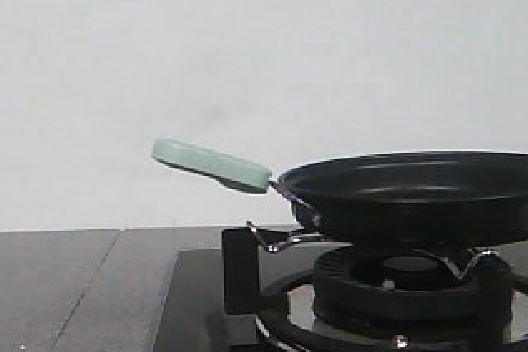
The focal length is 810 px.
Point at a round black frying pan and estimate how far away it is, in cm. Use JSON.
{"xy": [432, 203], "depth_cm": 37.6}
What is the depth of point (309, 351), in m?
0.421
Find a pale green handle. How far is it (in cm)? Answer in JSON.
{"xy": [248, 176], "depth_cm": 42.2}
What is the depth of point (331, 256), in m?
0.463
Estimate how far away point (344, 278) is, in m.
0.439
